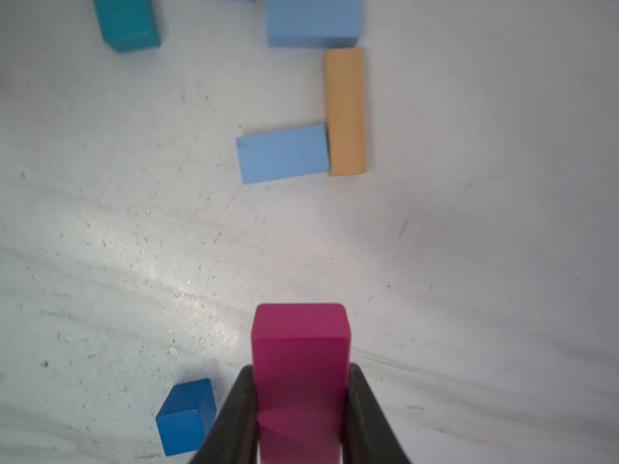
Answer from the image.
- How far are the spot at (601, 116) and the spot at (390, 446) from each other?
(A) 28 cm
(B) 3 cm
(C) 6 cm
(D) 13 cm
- A
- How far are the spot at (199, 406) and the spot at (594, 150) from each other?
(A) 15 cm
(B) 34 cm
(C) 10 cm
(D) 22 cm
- B
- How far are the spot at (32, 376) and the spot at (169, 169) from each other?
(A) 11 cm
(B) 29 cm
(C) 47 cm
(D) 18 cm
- D
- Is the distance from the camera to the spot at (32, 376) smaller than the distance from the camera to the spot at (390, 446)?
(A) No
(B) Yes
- A
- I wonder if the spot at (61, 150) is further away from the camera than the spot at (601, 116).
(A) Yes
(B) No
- B
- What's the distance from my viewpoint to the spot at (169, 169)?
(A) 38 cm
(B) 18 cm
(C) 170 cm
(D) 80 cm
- B
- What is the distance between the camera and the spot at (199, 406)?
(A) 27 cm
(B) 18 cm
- B
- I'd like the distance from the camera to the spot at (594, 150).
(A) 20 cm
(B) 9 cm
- A
